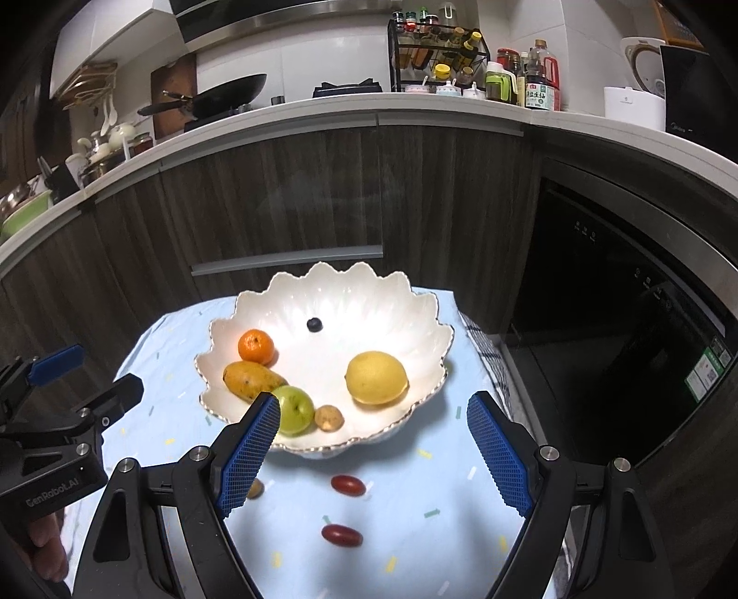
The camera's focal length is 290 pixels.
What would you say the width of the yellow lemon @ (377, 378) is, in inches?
2.4in
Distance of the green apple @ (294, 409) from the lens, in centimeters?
24.7cm
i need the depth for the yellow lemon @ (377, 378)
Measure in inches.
10.4in
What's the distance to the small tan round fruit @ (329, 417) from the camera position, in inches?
10.2in
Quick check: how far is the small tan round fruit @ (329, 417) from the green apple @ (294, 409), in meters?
0.035m
